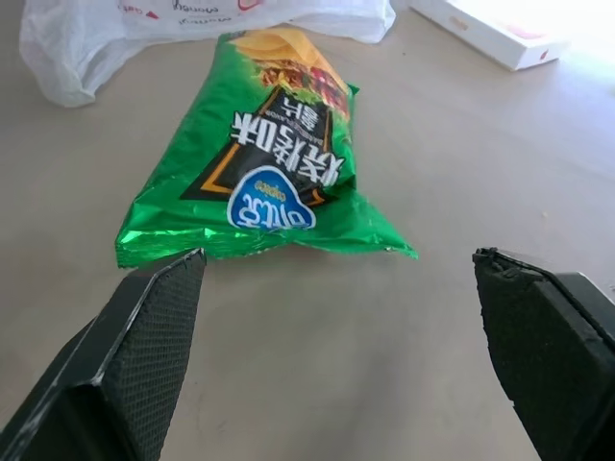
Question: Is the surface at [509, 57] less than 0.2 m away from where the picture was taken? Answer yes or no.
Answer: no

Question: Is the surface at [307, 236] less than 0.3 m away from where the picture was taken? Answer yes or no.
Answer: yes

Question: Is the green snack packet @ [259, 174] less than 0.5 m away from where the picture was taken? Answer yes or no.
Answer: yes

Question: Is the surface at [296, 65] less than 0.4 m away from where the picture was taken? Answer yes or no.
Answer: yes

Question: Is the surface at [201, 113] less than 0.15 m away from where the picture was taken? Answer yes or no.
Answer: no

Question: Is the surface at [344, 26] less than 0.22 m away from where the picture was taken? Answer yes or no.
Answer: no

